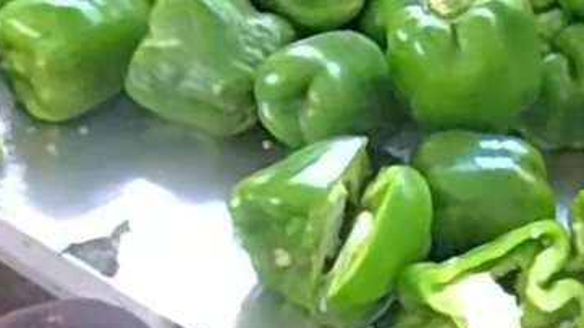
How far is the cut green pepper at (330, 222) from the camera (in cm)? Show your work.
Edge pixels: (233, 187), (389, 305)
True size ≈ 9.7 cm
Apparent size = √((389 − 233)² + (305 − 187)²) = 196 px
Focal length ≈ 1030 px
Distance from the camera = focal length × true size / apparent size = 1030 × 9.7 / 196 = 51.0 cm
